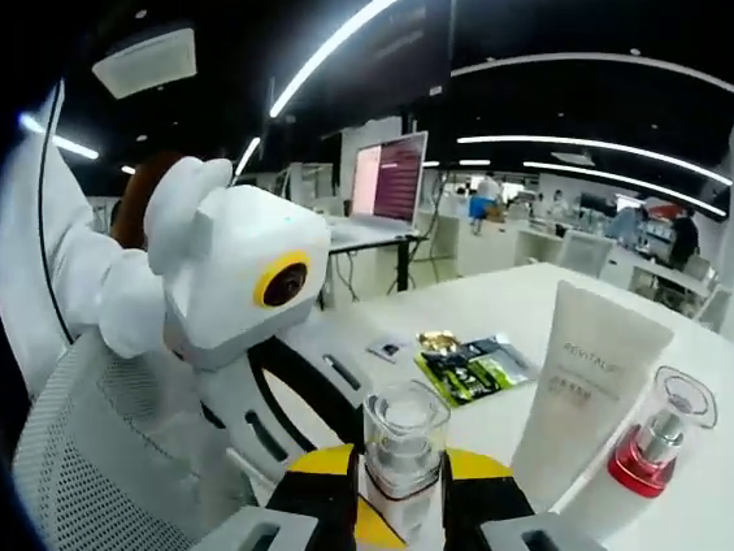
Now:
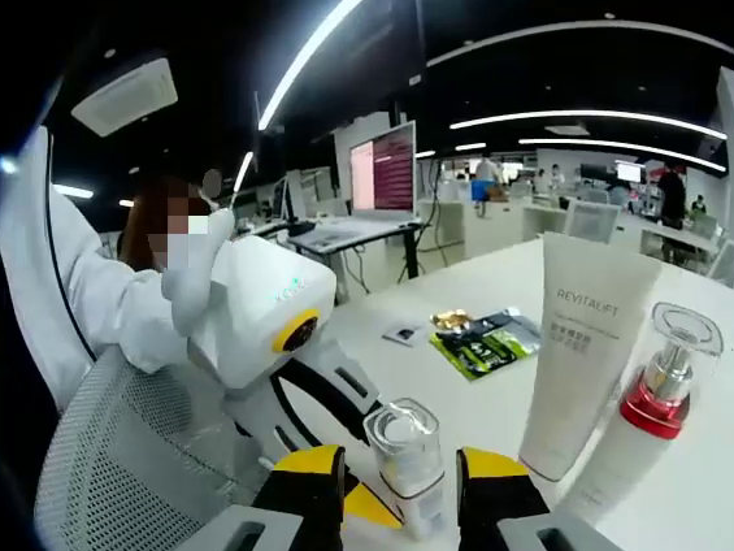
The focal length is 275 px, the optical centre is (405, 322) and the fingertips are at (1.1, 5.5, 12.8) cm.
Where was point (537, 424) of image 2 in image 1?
[520, 467]
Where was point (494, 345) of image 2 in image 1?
[479, 372]
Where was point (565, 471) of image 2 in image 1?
[544, 510]
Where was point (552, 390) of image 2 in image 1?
[542, 438]
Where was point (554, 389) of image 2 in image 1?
[544, 437]
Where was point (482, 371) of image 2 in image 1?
[465, 398]
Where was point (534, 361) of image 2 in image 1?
[523, 402]
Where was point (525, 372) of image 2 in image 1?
[508, 405]
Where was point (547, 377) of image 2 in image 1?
[539, 425]
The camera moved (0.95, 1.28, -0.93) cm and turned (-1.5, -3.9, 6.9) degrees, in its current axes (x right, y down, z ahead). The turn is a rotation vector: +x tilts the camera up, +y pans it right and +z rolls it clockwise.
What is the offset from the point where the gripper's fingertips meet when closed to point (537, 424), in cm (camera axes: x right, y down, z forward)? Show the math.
In image 1: (520, 467)
Lens distortion: too large to triangulate
Depth: about 15.2 cm
Right of the camera: about 8.4 cm
Down from the camera: about 6.4 cm
From the fingertips = (right, down, depth) - fingertips = (8.4, 6.4, 15.2) - (1.1, 5.5, 12.8) = (7.3, 0.9, 2.4) cm
Between the fingers? no
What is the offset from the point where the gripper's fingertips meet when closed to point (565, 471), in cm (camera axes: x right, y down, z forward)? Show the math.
In image 1: (544, 510)
Lens distortion: too large to triangulate
Depth: about 14.3 cm
Right of the camera: about 10.8 cm
Down from the camera: about 10.0 cm
From the fingertips = (right, down, depth) - fingertips = (10.8, 10.0, 14.3) - (1.1, 5.5, 12.8) = (9.7, 4.5, 1.5) cm
Between the fingers? no
